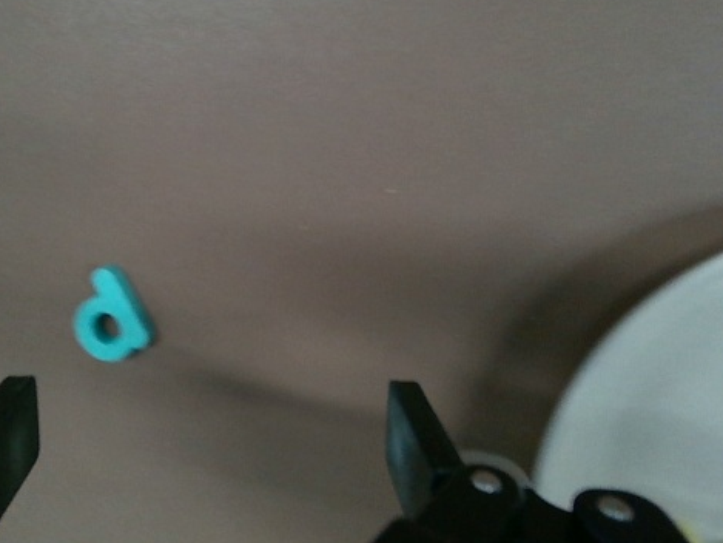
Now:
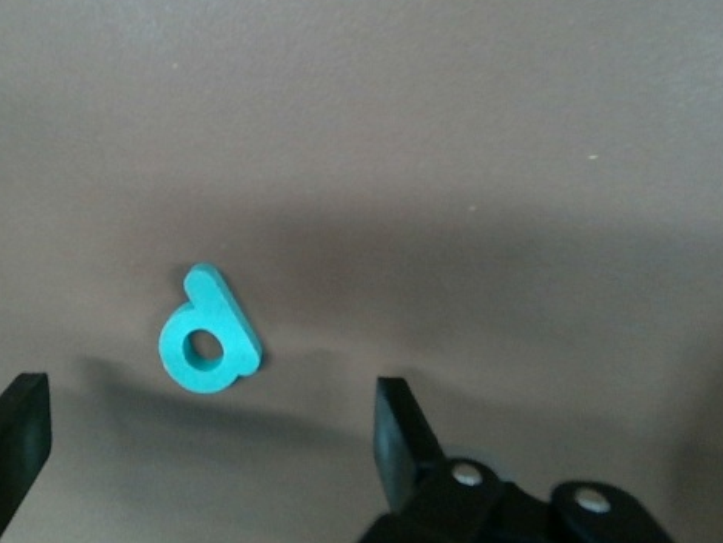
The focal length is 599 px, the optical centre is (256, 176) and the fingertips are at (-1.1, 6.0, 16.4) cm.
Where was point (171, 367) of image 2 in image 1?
[81, 339]
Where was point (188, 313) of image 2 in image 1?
[95, 300]
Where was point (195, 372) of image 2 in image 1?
[99, 344]
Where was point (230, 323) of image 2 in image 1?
[128, 310]
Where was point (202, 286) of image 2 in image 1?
[106, 281]
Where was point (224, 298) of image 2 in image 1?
[123, 291]
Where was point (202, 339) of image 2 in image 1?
[105, 320]
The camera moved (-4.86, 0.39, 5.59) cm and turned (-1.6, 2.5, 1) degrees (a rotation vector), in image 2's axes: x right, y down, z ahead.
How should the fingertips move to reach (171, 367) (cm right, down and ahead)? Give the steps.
Same point in image 1: (81, 339)
Lens distortion: small
Corrected for the turn = (81, 339) rotated by (1.6, -2.5, -1) degrees = (56, 327)
Disparity in x = 56 - 171 = -115 px
Pixels from centre = 56 - 256 = -200 px
Depth = (focal length × move right - pixels from centre × move ahead) / disparity = (599 × (-4.86) - (-200) × 5.59) / (-115) = (-2911.14 - (-1118)) / (-115) = -1793.14 / (-115) = 15.6 cm
Right of the camera = (x - centre x) × depth / focal length = (171 - 256) × 15.6 / 599 = -2.2 cm
Down from the camera = (y - centre y) × depth / focal length = (367 - 176) × 15.6 / 599 = 5.0 cm
Offset = (right, down, depth) - fingertips = (-2.2, 5.0, 15.6) - (-1.1, 6.0, 16.4) = (-1.1, -1.0, -0.8) cm
Between the fingers? maybe
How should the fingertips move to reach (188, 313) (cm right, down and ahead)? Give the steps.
Same point in image 1: (95, 300)
Lens distortion: small
Corrected for the turn = (95, 300) rotated by (1.6, -2.5, -1) degrees = (70, 287)
Disparity in x = 70 - 188 = -118 px
Pixels from centre = 70 - 256 = -186 px
Depth = (focal length × move right - pixels from centre × move ahead) / disparity = (599 × (-4.86) - (-186) × 5.59) / (-118) = (-2911.14 - (-1039.74)) / (-118) = -1871.4 / (-118) = 15.9 cm
Right of the camera = (x - centre x) × depth / focal length = (188 - 256) × 15.9 / 599 = -1.8 cm
Down from the camera = (y - centre y) × depth / focal length = (313 - 176) × 15.9 / 599 = 3.6 cm
Offset = (right, down, depth) - fingertips = (-1.8, 3.6, 15.9) - (-1.1, 6.0, 16.4) = (-0.7, -2.4, -0.5) cm
Between the fingers? no
